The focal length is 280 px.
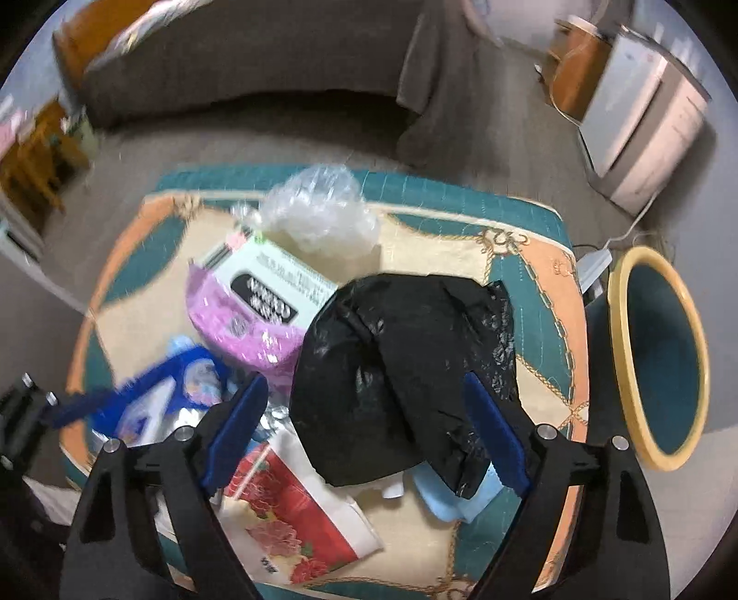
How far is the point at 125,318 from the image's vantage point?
0.21 meters

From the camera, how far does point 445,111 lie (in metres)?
0.53

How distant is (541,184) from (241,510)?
2.837 feet

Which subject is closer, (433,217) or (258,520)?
(258,520)

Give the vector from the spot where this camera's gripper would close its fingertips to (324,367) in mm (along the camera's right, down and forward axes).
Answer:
(-19, -7, -5)

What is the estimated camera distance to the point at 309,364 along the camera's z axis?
0.405 ft

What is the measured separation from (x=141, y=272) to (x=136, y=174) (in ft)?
2.63

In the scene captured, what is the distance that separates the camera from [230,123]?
2.385 feet

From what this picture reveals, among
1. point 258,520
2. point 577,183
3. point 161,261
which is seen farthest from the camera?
point 577,183

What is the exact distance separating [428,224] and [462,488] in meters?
0.20

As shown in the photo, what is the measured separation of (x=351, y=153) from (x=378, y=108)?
0.902 feet

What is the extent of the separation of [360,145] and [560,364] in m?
0.67

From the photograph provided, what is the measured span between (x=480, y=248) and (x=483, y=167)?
539mm

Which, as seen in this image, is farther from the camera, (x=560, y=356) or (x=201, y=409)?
(x=560, y=356)

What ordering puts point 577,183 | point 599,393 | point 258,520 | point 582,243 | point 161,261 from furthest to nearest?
point 577,183, point 582,243, point 161,261, point 599,393, point 258,520

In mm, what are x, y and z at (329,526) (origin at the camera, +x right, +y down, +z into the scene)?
(-19, 122, 118)

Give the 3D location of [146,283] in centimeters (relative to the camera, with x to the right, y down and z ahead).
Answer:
(-22.1, -1.9, 22.4)

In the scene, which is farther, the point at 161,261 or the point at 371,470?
the point at 161,261

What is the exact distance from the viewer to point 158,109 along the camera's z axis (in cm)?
73.9

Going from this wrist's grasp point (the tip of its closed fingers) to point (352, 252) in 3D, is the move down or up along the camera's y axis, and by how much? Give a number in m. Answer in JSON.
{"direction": "up", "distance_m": 0.073}

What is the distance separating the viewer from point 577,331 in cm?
19.7

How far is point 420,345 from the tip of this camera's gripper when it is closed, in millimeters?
32

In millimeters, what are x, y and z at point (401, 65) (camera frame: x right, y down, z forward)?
(76, -486, 430)

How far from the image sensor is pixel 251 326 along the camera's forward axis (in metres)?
0.17

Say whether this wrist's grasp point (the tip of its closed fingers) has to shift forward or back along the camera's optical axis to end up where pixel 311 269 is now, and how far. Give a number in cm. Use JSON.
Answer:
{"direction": "forward", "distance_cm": 7.3}

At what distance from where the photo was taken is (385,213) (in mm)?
245

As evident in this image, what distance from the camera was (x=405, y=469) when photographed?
5.08 inches
